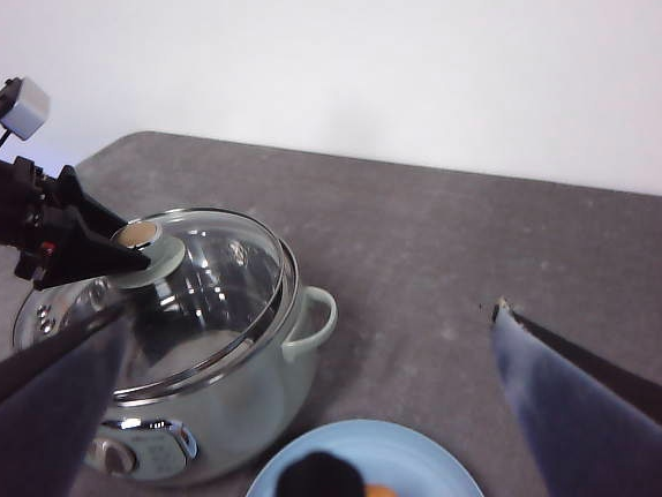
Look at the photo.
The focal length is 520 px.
(1) Tell me if the knob is further right than the fingers.
[1] No [2] Yes
Solution: [1] No
(2) Aligning with the plate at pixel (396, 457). Lateral correction? Vertical correction?
[1] 75 mm left, then 287 mm down [2] 75 mm right, then 287 mm down [3] 75 mm left, then 287 mm up [4] 75 mm right, then 287 mm up
Solution: [2] 75 mm right, then 287 mm down
(3) What is the remaining forward travel for the fingers to reach the knob?
[1] 191 mm [2] 362 mm [3] 685 mm [4] 1298 mm
Solution: [1] 191 mm
